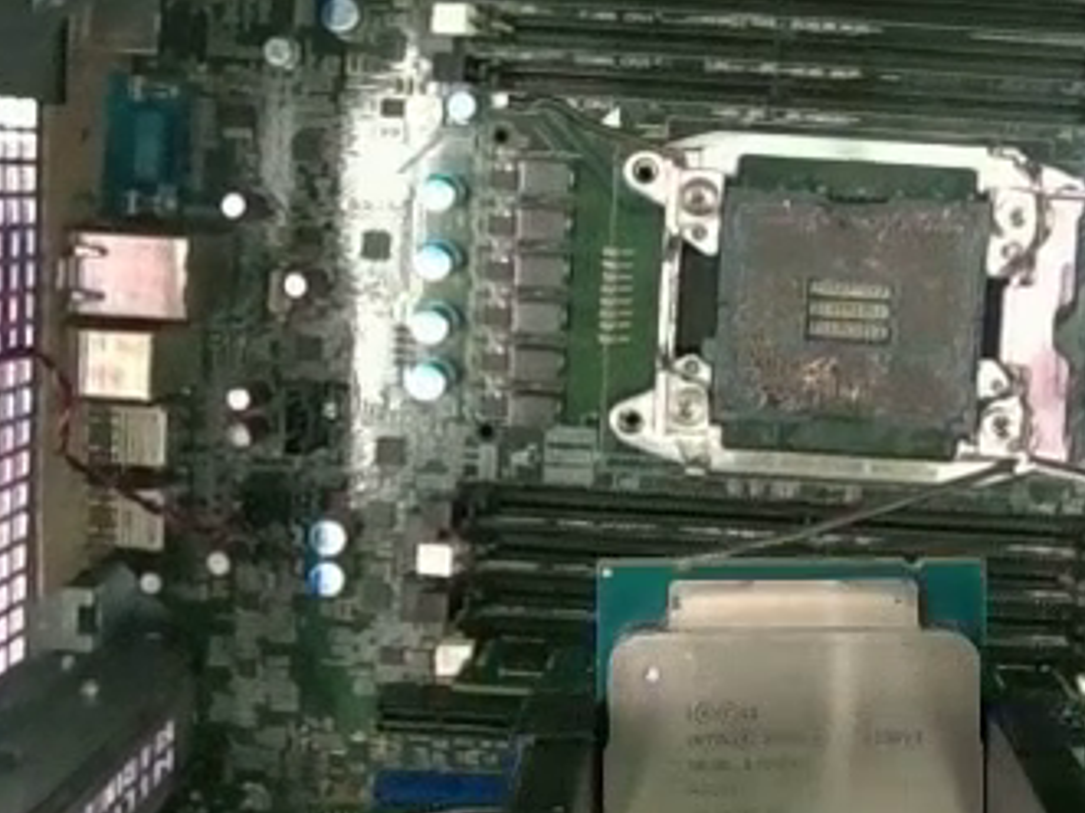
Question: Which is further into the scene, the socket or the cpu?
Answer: the socket

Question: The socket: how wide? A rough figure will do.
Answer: about 9 cm

